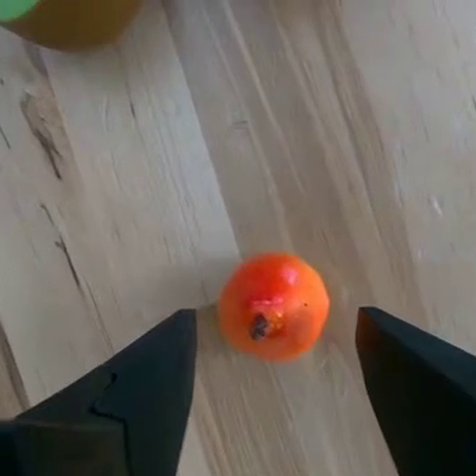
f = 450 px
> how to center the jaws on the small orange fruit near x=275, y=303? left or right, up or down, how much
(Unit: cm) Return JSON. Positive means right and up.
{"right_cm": -0.2, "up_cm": 0.0}
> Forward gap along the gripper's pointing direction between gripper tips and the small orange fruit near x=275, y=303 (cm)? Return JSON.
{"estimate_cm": 0.9}
